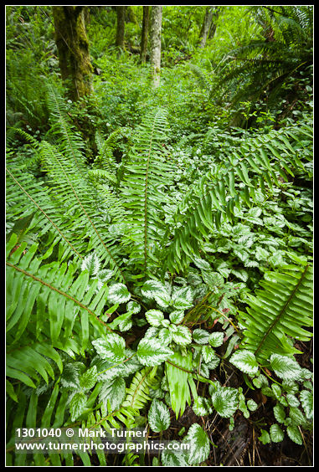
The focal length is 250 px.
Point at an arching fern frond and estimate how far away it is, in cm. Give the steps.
Location: (146, 186)
Endpoints: (140, 264), (151, 110)
Span in the image = √((151 - 140)² + (264 - 110)²) = 154 px
Real span ≈ 55.0 cm
Depth = focal length · real span / span in the image = 250 · 55.0 / 154 = 89.3 cm
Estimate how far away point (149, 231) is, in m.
0.90
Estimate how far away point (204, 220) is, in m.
0.75
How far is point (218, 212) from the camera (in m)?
0.77
